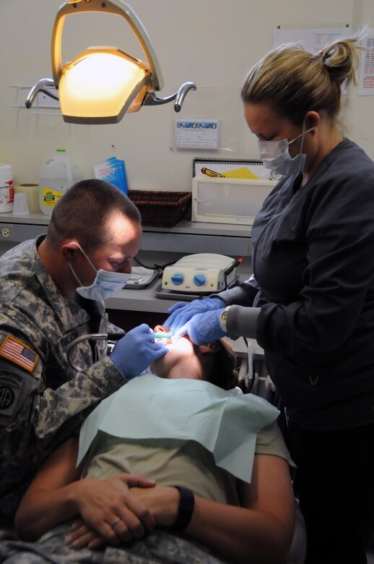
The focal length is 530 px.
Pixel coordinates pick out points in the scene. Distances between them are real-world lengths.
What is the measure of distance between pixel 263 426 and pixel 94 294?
614 mm

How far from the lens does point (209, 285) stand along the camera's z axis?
2.48 m

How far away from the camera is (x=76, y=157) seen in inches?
122

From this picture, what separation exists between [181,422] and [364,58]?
7.12ft

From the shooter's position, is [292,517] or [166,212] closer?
[292,517]

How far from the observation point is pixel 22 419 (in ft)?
4.22

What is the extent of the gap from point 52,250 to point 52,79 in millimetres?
464

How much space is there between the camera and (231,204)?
2.89m

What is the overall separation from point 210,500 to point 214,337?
515 mm

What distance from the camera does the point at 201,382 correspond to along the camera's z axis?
150 centimetres

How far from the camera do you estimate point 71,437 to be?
4.50 feet

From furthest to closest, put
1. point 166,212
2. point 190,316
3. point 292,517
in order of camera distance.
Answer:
point 166,212 > point 190,316 > point 292,517

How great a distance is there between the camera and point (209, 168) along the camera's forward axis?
9.63 ft

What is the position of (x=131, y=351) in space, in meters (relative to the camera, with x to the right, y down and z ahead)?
(-0.15, 0.19, 1.48)

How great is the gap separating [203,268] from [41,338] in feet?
4.01

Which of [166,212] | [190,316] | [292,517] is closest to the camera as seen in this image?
[292,517]

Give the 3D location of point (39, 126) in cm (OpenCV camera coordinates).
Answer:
(-86, -91, 309)

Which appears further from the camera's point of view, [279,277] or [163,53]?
[163,53]

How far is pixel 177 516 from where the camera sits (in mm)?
1146

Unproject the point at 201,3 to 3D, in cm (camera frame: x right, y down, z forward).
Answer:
(7, -144, 275)

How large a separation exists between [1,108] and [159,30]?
3.41ft

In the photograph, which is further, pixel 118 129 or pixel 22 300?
pixel 118 129

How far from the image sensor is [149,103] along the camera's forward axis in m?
1.35
